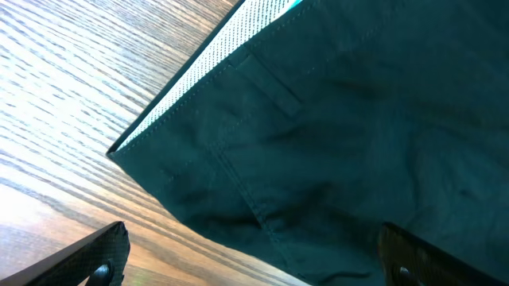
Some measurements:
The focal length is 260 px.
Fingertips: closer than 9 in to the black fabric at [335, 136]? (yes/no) Yes
